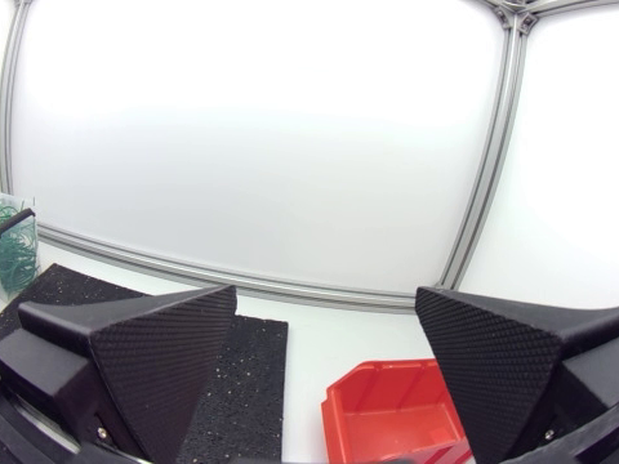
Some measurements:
Question: Distance from camera: which is greater, the surface at (302, 168) or the surface at (454, 454)?
Answer: surface at (302, 168)

Question: Which has more distance from the camera: the surface at (343, 128) or the surface at (227, 239)?
Answer: surface at (227, 239)

Question: Between the surface at (227, 239) and the surface at (343, 128), how far is it, in centimeters? Roughly is fine.
Answer: 34

Question: How far is the surface at (170, 148) from me, looking through this camera, in centimeters? Roughly is fine.
Answer: 55

Question: Find the depth of the surface at (293, 84). Report lengths in centimeters. Roughly is fine.
Answer: 50

Question: How far does the surface at (522, 106) lie from the point of view of this shot, in centimeters? Roughly is fine.
Answer: 44

